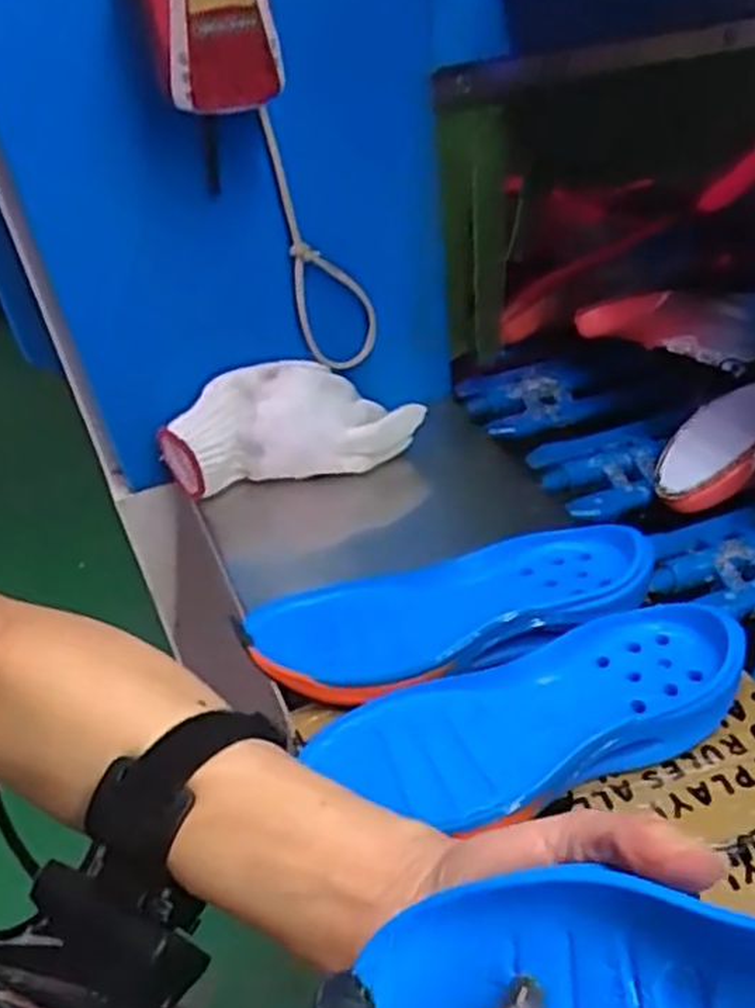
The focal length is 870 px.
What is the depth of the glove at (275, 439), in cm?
64.4
